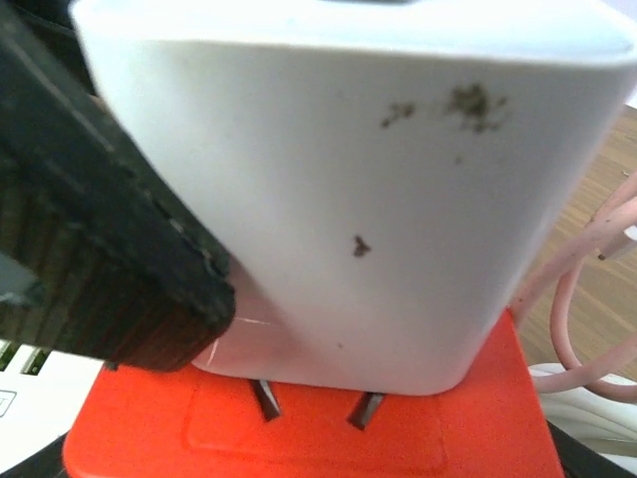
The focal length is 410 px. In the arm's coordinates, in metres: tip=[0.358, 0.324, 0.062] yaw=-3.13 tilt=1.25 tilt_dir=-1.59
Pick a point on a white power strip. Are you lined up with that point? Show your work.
White power strip: at (25, 390)
Going straight down, the gripper lands at: (294, 470)
Gap right in the image: about -0.094 m
Gap up in the image: about 0.023 m
Image right, in the arm's axes = (cos(yaw), sin(yaw)) = (cos(-3.13), sin(-3.13)) = (-1.000, -0.012)
Image up, in the arm's axes = (-sin(yaw), cos(yaw)) = (0.012, -1.000)
Move = gap right * image right + gap up * image up = -0.094 * (-1.000, -0.012) + 0.023 * (0.012, -1.000) = (0.094, -0.022) m
New position = tip + move = (0.358, 0.324) + (0.094, -0.022) = (0.452, 0.302) m
Length of the move = sqrt(0.094^2 + (-0.022)^2) = 0.097 m
Lined up (within 0.02 m)? 0.097 >= 0.02, so no
